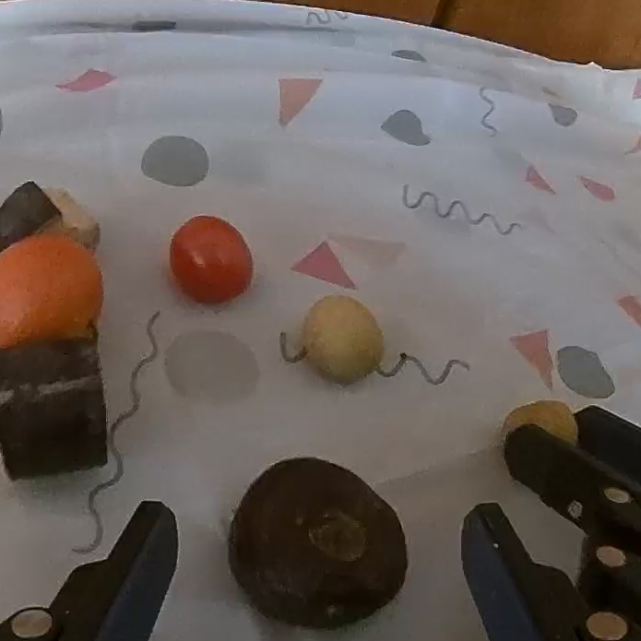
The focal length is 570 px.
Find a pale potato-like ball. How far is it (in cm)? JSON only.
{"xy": [341, 331], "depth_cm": 17.8}
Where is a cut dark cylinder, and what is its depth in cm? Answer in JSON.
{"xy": [44, 385], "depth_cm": 12.0}
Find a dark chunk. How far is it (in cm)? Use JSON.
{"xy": [315, 544], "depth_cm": 12.6}
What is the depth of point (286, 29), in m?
0.358
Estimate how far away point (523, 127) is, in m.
0.337
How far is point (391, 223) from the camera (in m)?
0.252
